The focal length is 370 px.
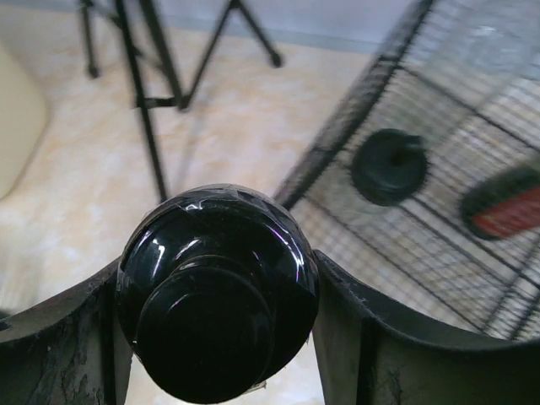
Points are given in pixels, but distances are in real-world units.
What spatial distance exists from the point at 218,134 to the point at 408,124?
0.782 feet

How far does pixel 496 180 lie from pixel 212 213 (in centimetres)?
33.4

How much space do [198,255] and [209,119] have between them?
0.409 metres

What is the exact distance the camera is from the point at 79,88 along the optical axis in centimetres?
48.4

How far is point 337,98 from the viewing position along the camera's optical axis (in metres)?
0.492

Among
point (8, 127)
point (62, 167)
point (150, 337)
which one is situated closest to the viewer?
point (150, 337)

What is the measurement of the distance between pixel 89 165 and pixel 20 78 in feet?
0.413

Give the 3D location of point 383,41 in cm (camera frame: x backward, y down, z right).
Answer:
(-51.9, -22.2, 15.6)

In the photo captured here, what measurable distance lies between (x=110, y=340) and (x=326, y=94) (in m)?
0.452

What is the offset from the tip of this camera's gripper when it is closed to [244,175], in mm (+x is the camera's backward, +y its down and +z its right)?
(-308, -55, -15)

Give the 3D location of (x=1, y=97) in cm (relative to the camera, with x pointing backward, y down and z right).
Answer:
(-37.2, -11.6, -29.5)

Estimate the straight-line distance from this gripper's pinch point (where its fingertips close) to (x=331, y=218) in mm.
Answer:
307

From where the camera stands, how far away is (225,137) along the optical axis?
18.50 inches

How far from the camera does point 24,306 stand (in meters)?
0.398

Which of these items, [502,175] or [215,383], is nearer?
[215,383]

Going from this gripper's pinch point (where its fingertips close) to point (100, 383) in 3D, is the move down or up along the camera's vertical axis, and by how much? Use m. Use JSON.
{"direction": "down", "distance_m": 0.025}

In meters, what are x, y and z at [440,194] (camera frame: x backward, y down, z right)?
(-0.453, -0.009, 0.202)

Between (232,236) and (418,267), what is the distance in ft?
1.257

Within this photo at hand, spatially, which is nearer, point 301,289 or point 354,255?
point 301,289

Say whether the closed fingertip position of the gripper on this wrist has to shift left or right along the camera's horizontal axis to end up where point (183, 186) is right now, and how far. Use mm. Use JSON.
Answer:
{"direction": "left", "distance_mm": 90}

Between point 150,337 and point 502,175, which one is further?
point 502,175

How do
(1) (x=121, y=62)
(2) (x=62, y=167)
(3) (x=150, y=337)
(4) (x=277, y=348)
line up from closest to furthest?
(3) (x=150, y=337) → (4) (x=277, y=348) → (2) (x=62, y=167) → (1) (x=121, y=62)

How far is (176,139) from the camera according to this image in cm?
46.7

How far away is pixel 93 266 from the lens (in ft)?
1.364

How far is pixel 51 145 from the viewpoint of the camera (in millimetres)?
459

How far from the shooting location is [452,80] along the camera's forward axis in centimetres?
26.3

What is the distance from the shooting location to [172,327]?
75 millimetres
